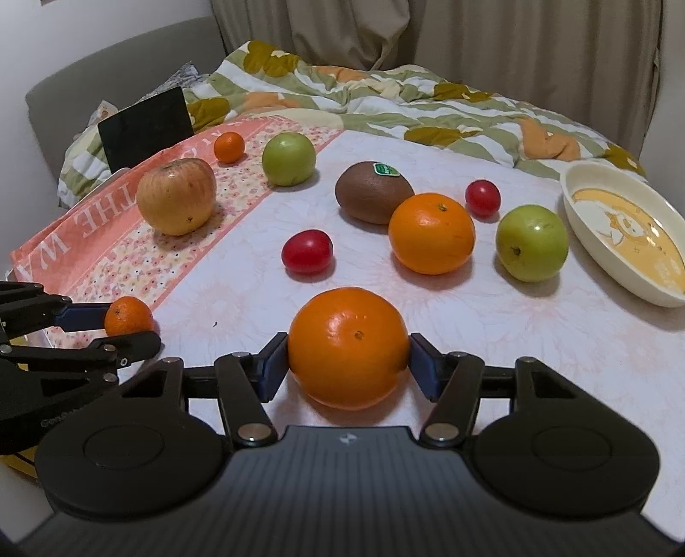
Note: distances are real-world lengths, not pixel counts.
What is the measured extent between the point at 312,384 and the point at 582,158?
954 mm

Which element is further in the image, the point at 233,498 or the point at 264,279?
the point at 264,279

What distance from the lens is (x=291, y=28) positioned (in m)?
1.173

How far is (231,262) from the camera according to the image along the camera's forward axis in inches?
8.96

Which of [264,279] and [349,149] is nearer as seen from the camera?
[264,279]

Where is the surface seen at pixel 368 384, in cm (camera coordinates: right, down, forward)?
(0.9, 5.0, 12.7)

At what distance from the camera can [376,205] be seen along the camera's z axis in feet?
0.754

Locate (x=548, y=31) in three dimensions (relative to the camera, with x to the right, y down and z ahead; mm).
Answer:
(800, -929, 826)

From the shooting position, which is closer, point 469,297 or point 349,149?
point 469,297

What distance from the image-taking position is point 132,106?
70.2 centimetres

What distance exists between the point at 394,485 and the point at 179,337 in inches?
7.15

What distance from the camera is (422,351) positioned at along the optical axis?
4.62 inches

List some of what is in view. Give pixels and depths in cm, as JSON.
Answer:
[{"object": "large orange", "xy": [347, 347], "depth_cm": 12.7}]

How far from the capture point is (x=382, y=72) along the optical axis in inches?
44.39

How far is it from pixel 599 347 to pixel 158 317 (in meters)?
0.302

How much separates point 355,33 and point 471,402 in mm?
1488

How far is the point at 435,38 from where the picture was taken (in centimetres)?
108.2

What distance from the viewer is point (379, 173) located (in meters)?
0.231
